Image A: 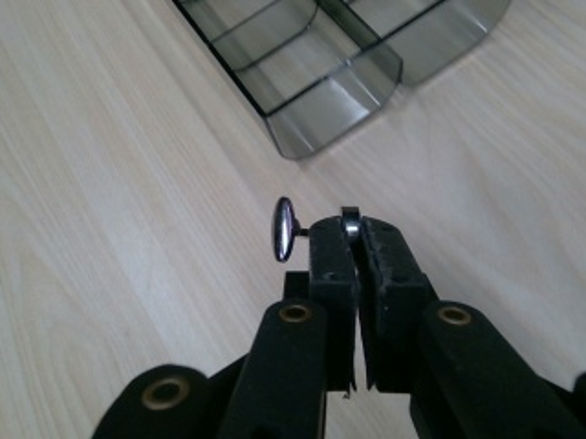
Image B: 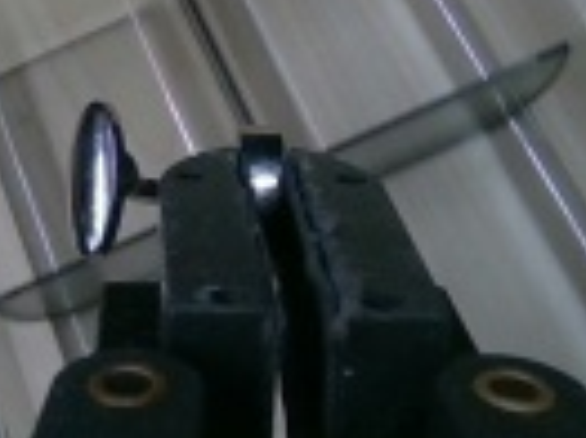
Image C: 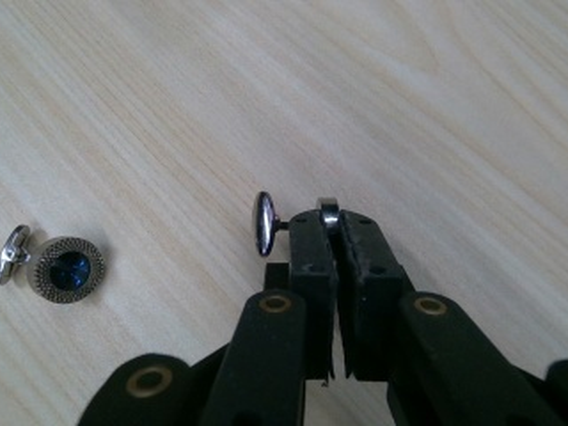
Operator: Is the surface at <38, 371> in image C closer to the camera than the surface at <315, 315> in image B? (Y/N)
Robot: N
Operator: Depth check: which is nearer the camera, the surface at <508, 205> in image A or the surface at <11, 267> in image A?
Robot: surface at <508, 205> in image A
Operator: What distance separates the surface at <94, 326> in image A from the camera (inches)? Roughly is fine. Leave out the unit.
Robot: 7
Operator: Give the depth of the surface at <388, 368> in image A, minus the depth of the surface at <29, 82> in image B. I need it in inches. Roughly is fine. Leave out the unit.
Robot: -6
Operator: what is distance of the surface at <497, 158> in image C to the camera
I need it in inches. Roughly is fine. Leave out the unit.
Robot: 5
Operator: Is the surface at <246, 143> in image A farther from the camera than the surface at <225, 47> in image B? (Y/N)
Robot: N
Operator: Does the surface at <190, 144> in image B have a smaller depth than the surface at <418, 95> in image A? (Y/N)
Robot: N
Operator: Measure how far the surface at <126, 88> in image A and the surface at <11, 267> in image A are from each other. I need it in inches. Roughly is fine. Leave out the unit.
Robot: 4
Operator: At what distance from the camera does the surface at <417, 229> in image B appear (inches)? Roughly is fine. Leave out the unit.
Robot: 8
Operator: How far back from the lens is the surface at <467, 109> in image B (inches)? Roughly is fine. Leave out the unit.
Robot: 8
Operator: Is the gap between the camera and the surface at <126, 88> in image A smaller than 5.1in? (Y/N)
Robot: N
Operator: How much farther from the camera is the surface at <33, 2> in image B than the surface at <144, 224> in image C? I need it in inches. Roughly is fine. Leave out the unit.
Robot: 3
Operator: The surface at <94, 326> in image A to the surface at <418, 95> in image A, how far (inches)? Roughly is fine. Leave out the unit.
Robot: 7
